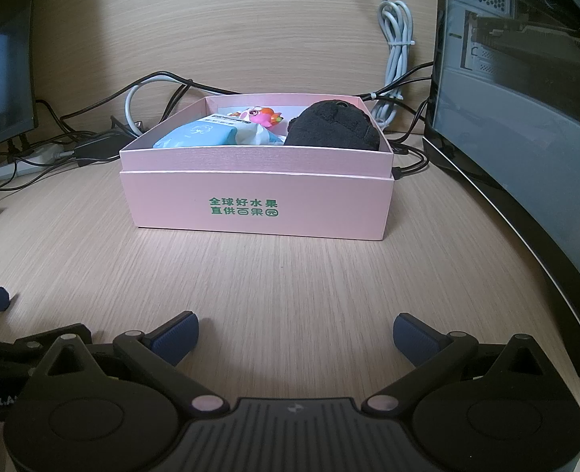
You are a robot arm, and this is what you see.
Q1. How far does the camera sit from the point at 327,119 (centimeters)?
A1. 20.7 cm from the camera.

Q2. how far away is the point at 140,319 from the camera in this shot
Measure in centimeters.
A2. Somewhere near 15.4 cm.

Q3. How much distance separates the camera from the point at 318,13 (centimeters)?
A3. 32.1 cm.

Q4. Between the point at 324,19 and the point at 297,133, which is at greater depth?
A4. The point at 324,19.

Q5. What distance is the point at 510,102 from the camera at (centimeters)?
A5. 18.1 cm, roughly.

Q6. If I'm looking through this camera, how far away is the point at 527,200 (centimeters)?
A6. It's 17.3 cm away.

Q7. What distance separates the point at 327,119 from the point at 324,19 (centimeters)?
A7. Best guess: 23.9 cm.

